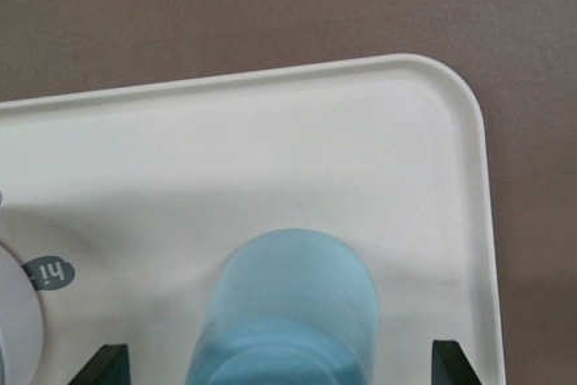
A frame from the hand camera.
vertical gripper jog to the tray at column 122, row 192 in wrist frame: Up: 4.2 cm.
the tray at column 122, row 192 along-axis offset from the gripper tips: 6.7 cm.
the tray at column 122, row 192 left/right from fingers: Left: 7.6 cm.
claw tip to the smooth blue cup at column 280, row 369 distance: 2.6 cm.
